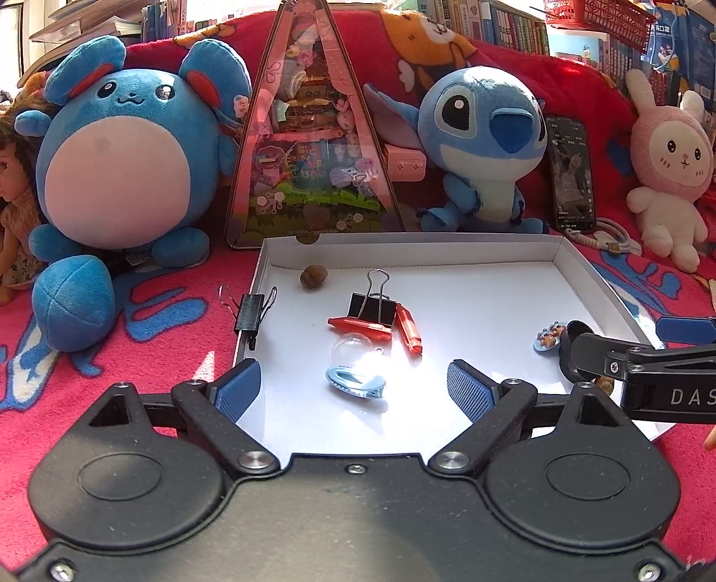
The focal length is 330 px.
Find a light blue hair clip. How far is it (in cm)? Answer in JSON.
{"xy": [351, 383], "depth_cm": 19.2}
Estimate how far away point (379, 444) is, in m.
0.17
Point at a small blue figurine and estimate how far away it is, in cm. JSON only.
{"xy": [478, 124], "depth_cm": 26.3}
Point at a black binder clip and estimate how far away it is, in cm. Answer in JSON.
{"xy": [252, 310], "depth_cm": 20.4}
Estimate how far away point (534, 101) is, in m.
0.27
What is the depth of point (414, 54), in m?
0.32
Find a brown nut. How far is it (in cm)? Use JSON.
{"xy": [314, 276], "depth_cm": 26.7}
